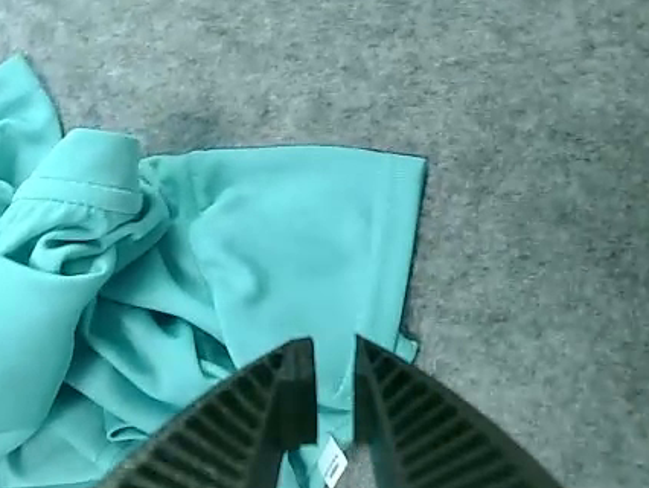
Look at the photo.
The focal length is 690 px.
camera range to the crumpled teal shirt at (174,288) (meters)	0.267
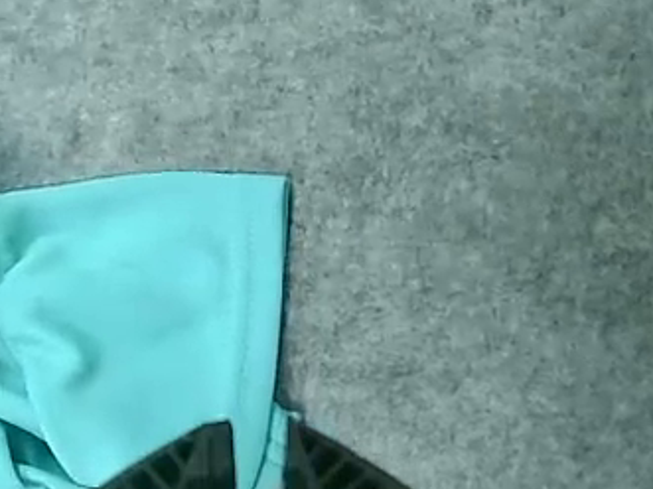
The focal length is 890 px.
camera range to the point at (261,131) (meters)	0.290
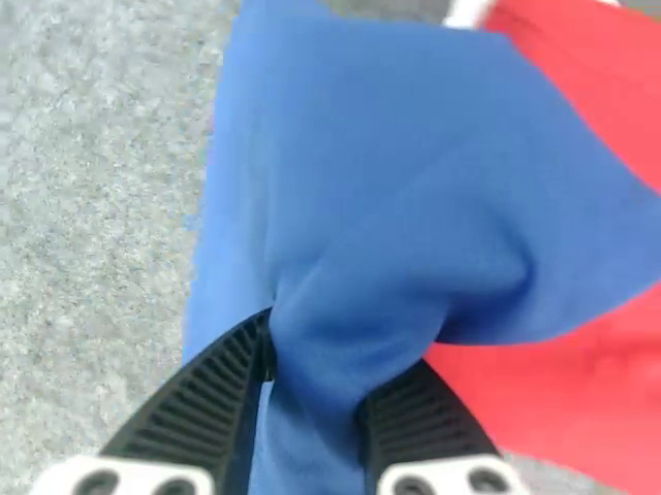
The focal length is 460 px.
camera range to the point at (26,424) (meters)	0.231
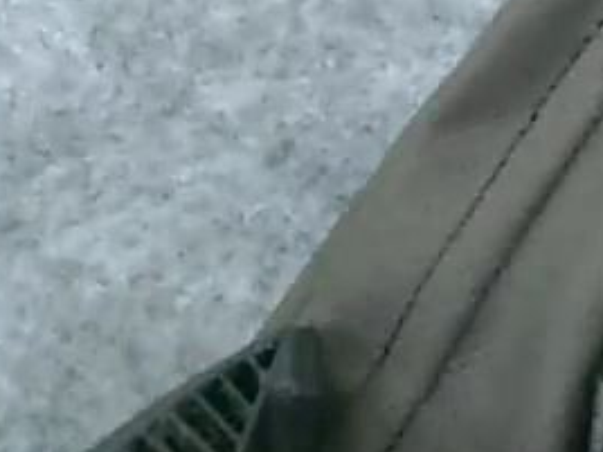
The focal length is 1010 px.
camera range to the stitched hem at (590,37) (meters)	0.124
